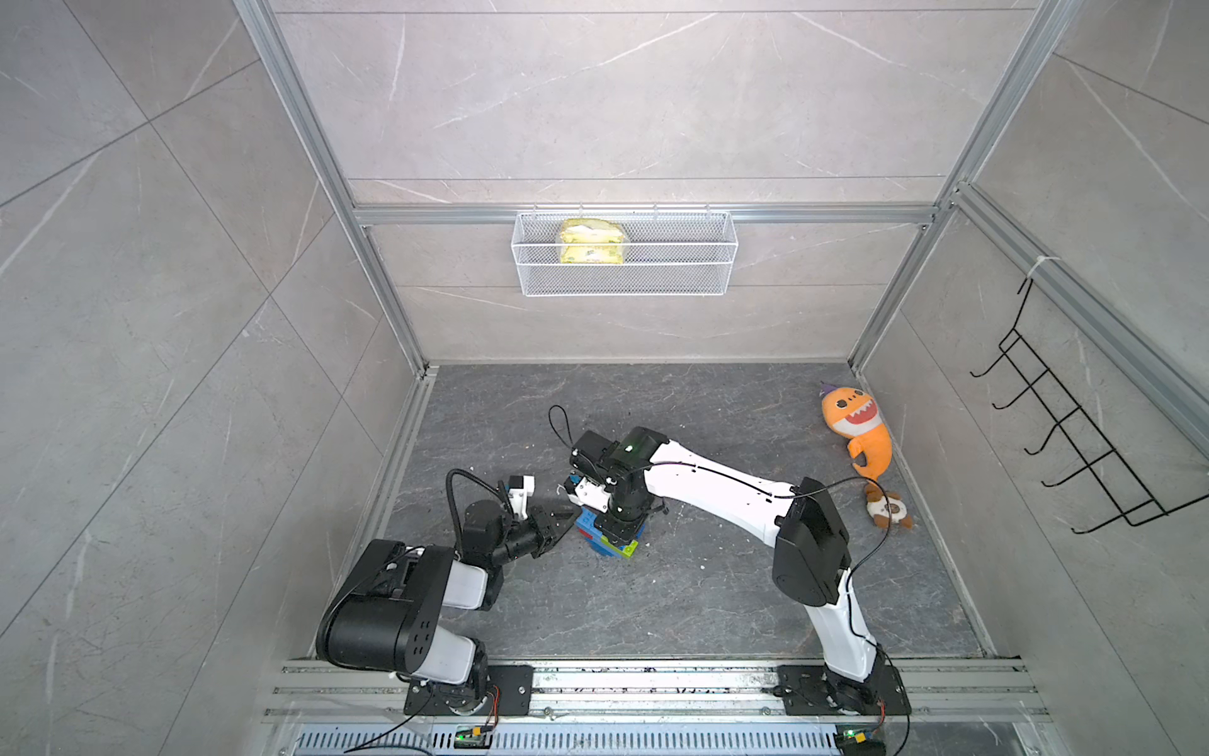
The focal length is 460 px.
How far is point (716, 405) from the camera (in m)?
1.142
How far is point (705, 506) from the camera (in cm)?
57.5
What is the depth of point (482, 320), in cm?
116.8
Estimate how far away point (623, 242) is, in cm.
91.0
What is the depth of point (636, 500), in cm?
68.9
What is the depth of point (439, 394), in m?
1.175
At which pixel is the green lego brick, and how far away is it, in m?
(627, 550), 0.833 m
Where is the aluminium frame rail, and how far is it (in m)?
(382, 494), 1.027 m
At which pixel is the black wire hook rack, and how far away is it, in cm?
(1014, 347), 77.3 cm
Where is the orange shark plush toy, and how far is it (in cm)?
(853, 413), 101.9 cm
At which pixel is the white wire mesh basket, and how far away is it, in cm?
(554, 254), 90.7 cm
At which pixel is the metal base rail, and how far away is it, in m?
(526, 709), 0.731 m
